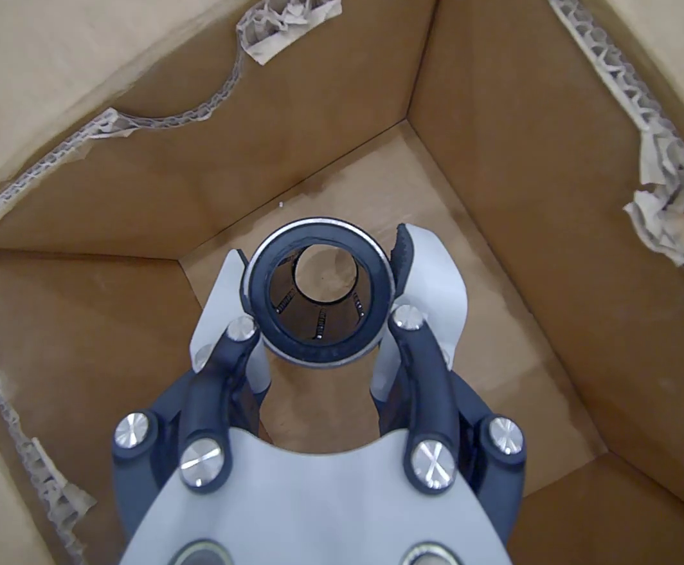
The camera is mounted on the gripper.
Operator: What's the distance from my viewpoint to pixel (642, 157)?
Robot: 0.082 m
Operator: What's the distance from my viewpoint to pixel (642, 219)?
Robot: 0.090 m
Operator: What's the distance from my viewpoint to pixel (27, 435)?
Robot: 0.100 m
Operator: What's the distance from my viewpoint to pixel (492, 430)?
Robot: 0.074 m
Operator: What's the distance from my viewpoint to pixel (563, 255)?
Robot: 0.150 m
